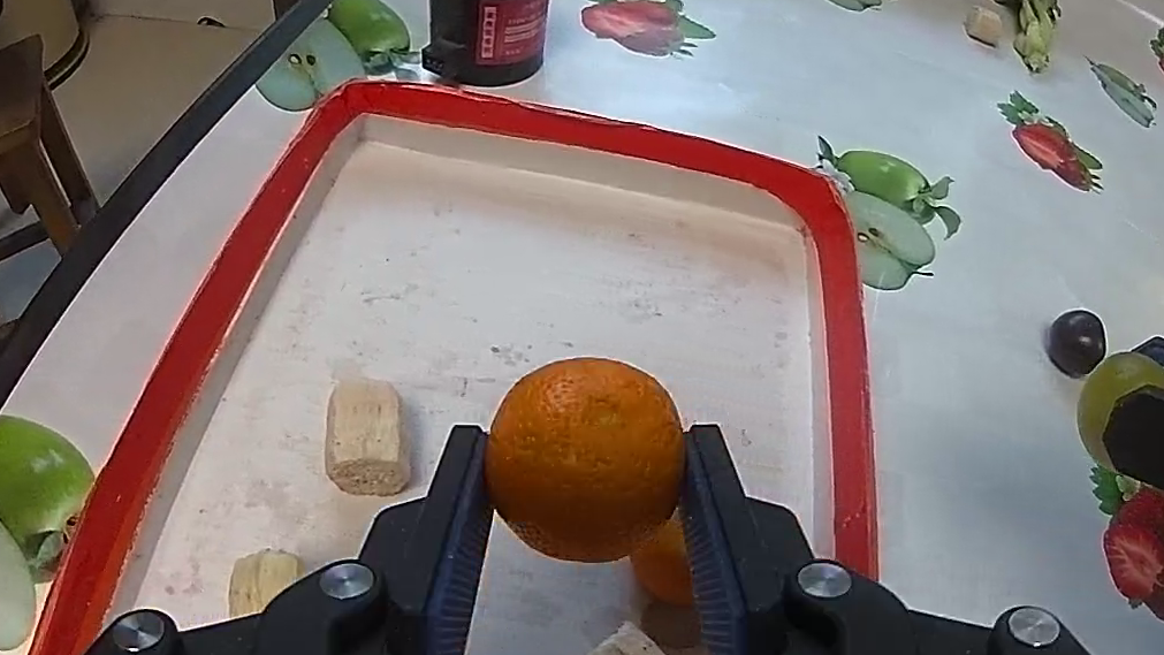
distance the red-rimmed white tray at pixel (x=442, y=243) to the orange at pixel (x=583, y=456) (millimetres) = 164
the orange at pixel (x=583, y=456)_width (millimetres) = 32
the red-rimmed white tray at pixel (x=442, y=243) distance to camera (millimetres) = 257
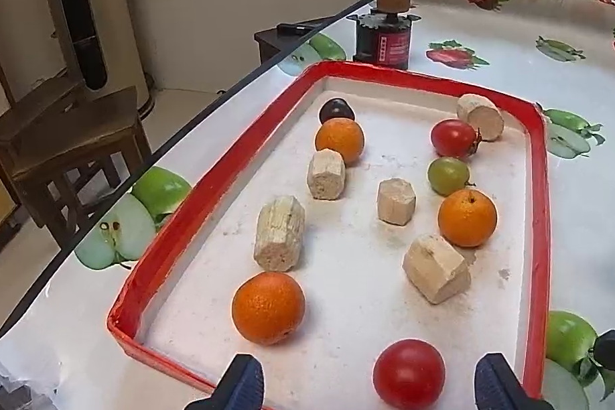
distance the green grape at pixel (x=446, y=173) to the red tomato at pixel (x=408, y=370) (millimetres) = 144
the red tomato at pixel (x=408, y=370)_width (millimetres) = 31
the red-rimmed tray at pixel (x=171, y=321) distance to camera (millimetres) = 206
